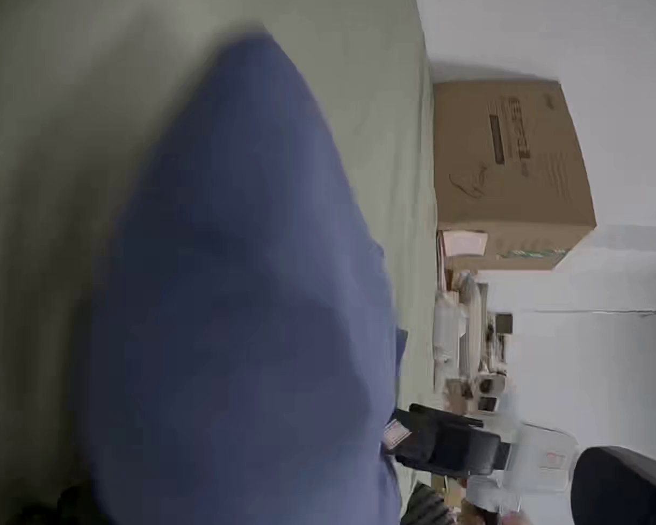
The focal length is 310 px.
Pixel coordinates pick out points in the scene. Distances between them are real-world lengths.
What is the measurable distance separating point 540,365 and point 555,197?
2.89 meters

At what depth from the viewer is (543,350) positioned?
2.69 m

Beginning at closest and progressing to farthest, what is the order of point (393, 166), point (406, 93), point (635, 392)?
point (393, 166) → point (406, 93) → point (635, 392)

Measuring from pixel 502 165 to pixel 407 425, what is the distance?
2.890 feet

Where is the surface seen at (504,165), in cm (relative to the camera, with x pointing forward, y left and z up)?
(80.8, -51.9, 31.9)

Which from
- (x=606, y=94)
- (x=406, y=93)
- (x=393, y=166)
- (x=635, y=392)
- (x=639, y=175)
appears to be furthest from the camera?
(x=635, y=392)

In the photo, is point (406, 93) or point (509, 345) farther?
point (509, 345)

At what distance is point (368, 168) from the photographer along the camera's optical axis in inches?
9.21

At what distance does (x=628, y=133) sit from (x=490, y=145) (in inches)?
32.56

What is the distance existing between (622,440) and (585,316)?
1.69 metres

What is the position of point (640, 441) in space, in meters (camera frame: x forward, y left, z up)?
(1.800, -3.637, -2.062)

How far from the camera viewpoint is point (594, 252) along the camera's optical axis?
1939mm

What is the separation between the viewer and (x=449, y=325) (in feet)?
2.57

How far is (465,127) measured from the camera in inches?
35.31

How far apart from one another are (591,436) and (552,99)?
11.930 ft

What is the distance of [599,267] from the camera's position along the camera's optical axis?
88.84 inches

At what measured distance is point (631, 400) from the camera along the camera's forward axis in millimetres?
2030

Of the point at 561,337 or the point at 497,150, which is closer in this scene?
the point at 497,150

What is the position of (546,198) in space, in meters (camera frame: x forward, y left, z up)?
(0.728, -0.622, 0.215)

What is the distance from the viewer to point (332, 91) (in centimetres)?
16.2

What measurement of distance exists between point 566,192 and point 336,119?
0.88 meters

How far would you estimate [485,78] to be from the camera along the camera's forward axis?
912 millimetres
